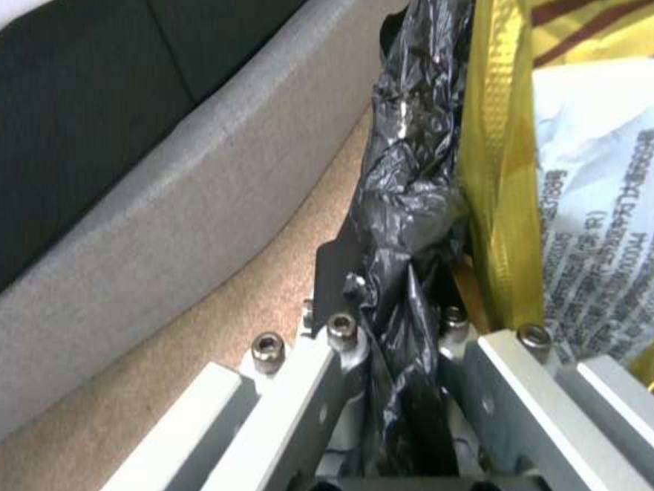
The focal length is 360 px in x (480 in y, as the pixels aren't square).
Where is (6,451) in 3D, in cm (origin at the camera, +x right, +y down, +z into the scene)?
(-41.1, 19.8, 45.3)

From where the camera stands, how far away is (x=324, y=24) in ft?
1.401

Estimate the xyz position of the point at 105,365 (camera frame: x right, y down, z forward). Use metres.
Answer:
(-0.279, 0.113, 0.448)

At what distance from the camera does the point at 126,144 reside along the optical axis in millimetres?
336

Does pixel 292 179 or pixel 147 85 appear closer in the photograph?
pixel 147 85

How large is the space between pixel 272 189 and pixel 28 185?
245 mm

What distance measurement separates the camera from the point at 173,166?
1.167ft

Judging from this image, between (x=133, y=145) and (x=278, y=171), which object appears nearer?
(x=133, y=145)

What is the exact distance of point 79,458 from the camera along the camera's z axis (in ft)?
1.410

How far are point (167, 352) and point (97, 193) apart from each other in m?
0.182

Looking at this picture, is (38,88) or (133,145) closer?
(38,88)

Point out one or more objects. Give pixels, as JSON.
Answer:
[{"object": "yellow wrapper", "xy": [499, 164]}, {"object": "liner", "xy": [406, 215]}]

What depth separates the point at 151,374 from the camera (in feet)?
1.455

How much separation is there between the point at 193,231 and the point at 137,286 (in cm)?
7.6

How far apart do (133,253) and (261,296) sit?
159 millimetres

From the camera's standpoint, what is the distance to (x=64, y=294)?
348mm

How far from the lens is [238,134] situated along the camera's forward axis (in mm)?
380

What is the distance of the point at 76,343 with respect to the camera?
1.293ft
